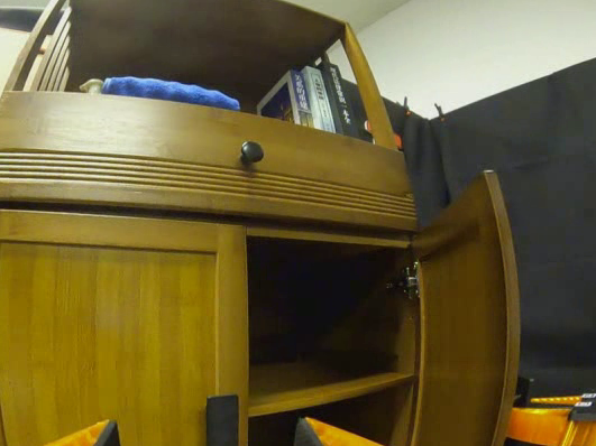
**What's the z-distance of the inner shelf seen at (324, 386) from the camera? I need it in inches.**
Roughly 15.7 in.

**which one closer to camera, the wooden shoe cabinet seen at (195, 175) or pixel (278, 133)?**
Closer: the wooden shoe cabinet seen at (195, 175)

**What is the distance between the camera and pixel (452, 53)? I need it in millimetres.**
Its depth is about 1461 mm.

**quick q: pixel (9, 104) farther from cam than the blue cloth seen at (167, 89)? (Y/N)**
N

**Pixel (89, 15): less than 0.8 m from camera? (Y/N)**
Y

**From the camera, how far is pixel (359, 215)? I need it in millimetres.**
Roughly 431 mm.

